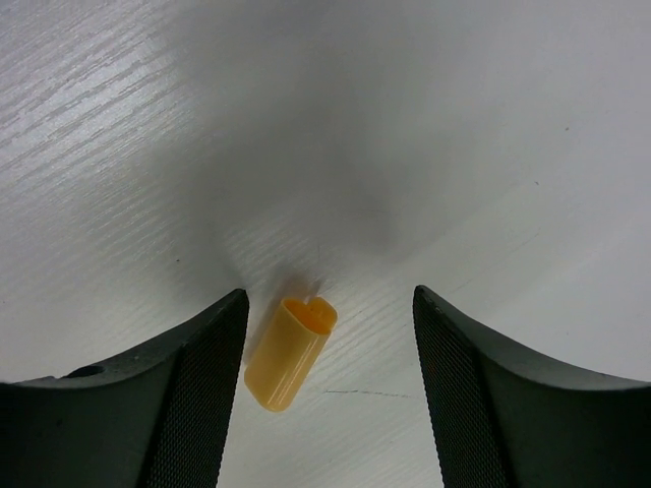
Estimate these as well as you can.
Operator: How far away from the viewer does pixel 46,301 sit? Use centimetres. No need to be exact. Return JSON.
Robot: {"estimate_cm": 13}
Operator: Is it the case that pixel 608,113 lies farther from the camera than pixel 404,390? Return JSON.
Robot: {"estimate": false}
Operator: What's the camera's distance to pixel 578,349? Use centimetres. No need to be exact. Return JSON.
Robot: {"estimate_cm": 22}
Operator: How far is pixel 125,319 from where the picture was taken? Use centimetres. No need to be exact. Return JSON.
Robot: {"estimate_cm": 14}
